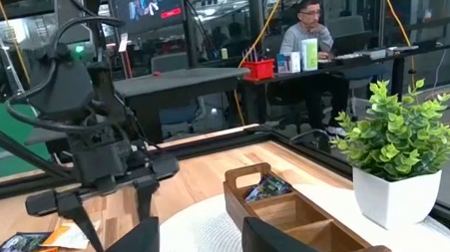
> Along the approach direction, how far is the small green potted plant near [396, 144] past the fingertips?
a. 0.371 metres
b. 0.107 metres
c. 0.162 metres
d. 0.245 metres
d. 0.245 metres
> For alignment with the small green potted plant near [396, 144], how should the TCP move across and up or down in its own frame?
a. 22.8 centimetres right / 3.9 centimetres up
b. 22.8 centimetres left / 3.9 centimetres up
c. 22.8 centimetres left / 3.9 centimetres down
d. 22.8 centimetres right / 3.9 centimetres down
d. 22.8 centimetres right / 3.9 centimetres down
